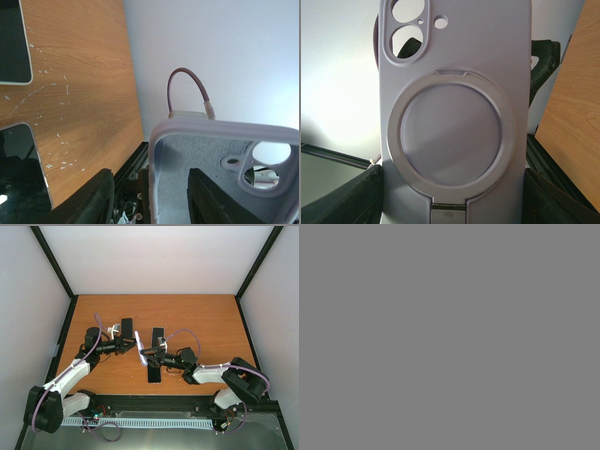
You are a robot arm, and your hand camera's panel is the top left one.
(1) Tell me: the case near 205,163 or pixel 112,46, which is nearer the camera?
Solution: The case near 205,163.
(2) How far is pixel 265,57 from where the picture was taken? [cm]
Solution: 65.9 centimeters.
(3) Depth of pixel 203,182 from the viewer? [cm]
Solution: 7.4 centimeters.
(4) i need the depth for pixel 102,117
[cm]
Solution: 47.2 centimeters.
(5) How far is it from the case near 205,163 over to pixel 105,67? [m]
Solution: 0.469 meters.
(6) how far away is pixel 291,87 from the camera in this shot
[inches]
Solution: 25.6 inches.
